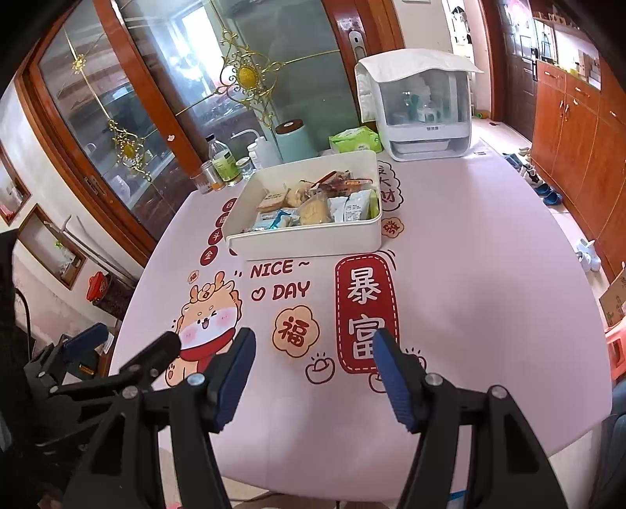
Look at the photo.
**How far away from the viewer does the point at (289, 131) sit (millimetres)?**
614 mm

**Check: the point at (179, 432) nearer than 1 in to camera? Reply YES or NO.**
NO

